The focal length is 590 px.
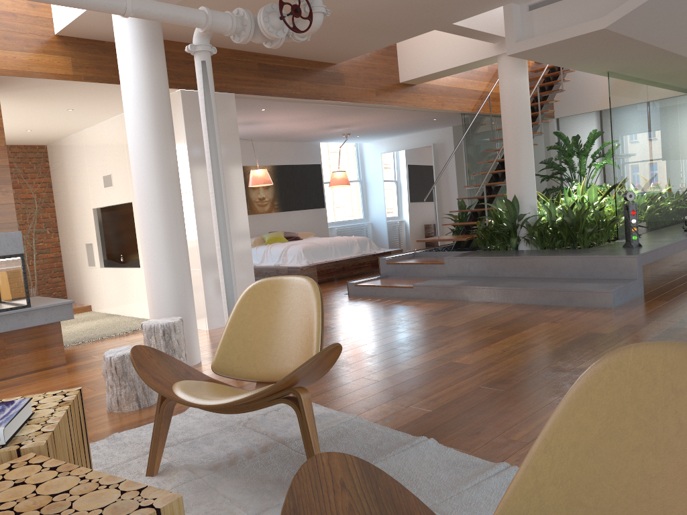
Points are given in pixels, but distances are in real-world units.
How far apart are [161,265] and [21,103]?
8.29ft

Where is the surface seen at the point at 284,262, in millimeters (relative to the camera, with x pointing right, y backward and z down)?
(-879, -8808, 74)

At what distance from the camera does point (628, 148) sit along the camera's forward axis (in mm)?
7009

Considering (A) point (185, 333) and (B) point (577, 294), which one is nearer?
(A) point (185, 333)

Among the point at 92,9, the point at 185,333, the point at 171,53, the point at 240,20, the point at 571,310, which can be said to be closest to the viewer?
the point at 92,9

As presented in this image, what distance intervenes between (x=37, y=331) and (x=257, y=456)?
2882 mm

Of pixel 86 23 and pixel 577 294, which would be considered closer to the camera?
pixel 86 23

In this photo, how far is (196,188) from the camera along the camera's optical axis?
560cm

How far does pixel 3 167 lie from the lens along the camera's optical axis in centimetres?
446

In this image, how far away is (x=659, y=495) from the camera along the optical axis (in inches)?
39.3

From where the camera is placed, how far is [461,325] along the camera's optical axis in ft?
15.8

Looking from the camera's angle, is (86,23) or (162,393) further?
(86,23)

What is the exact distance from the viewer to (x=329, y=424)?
285 centimetres

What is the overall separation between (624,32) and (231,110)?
360 cm

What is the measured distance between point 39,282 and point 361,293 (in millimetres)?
4416

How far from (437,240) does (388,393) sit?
4.45 m

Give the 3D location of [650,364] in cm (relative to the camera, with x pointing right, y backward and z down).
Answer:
(57, -110, 20)

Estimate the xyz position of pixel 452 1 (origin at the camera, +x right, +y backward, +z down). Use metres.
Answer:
(0.94, -5.11, -2.20)

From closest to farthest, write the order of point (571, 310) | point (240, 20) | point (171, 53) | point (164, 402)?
point (164, 402), point (240, 20), point (571, 310), point (171, 53)

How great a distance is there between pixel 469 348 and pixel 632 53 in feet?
12.1

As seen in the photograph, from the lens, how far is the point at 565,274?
5787 millimetres

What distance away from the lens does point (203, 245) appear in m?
5.65

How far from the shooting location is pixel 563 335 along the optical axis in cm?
418
